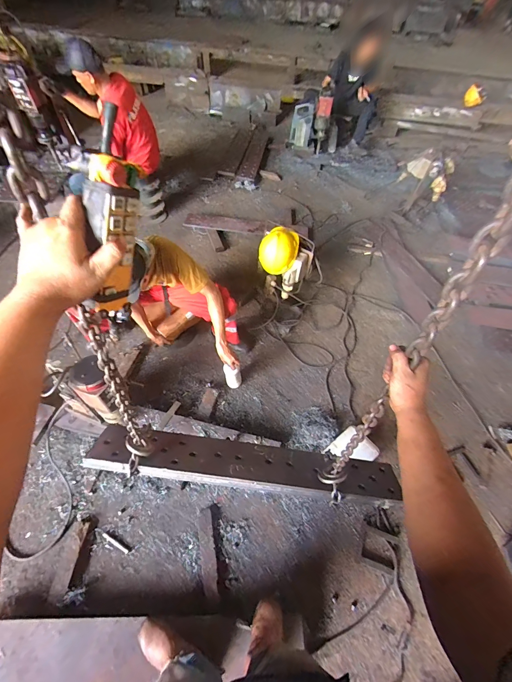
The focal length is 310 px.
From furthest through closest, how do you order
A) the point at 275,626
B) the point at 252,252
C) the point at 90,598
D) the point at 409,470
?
1. the point at 252,252
2. the point at 90,598
3. the point at 275,626
4. the point at 409,470

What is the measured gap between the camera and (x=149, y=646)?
1.12 meters

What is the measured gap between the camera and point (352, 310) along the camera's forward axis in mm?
2393

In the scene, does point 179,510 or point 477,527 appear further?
point 179,510

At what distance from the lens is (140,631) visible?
1151 mm

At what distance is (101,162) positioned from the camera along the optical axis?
326mm

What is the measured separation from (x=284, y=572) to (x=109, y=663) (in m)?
0.75

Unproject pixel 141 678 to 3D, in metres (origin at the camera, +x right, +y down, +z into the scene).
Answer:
(-0.416, 1.232, 1.128)

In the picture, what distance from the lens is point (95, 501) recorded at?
1.51 metres

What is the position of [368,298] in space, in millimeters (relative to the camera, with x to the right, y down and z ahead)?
(895, -337, 2459)

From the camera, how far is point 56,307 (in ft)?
1.10

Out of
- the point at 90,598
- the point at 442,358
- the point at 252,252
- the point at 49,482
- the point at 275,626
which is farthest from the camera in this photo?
the point at 252,252

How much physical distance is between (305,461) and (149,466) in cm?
60.2

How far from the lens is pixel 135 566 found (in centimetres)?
139.6

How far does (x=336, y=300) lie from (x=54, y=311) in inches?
91.25

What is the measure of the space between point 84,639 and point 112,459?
0.77 m

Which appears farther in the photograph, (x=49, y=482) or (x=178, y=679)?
(x=49, y=482)

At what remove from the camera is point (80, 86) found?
2.03 m

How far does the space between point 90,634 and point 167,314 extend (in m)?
1.48

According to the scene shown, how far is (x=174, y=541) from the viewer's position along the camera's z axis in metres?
1.48

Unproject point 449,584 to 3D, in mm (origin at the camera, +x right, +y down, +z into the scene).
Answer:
(223, 281, 356)

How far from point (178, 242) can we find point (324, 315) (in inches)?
53.24

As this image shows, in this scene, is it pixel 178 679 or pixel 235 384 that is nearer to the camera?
pixel 178 679
